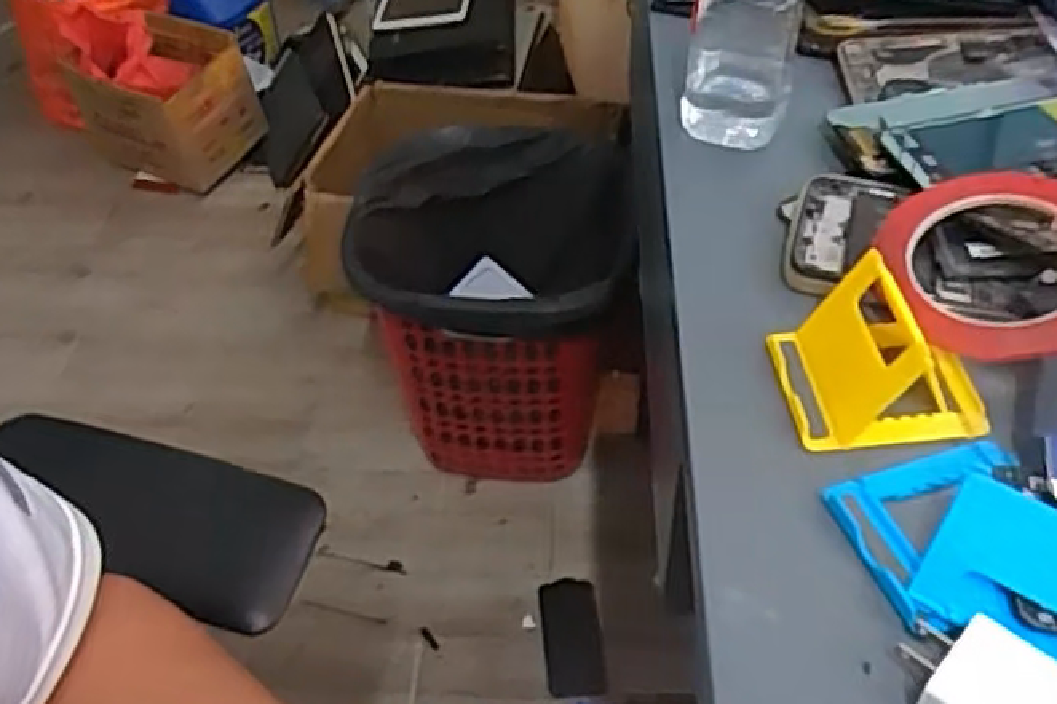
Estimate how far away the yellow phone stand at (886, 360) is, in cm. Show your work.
Opposite edges: (855, 264), (985, 435)
Physical size ≈ 9.6 cm
Apparent size = √((985 - 855)² + (435 - 264)²) = 215 px
Focal length ≈ 1010 px
Depth = focal length · physical size / apparent size = 1010 · 9.6 / 215 = 45.1 cm
